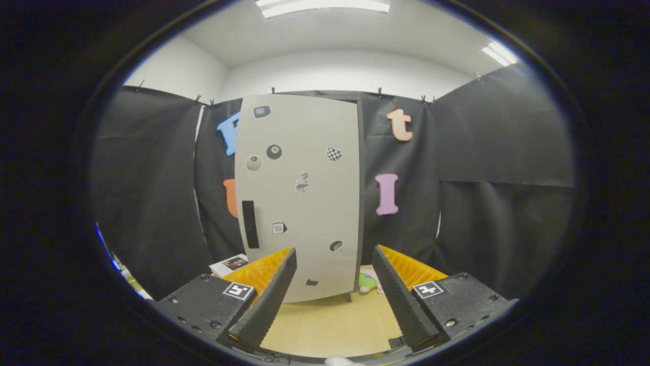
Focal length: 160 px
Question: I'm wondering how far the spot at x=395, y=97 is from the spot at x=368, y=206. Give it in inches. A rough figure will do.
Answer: It comes to 39 in.

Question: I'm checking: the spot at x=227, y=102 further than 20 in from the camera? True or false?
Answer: true

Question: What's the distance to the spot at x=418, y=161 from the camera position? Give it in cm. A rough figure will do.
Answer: 107 cm from the camera.

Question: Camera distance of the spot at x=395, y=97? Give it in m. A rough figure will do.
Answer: Roughly 1.05 m from the viewpoint.

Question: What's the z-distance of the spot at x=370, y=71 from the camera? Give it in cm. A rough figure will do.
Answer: The depth is 109 cm.

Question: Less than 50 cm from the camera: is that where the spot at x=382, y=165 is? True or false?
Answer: false

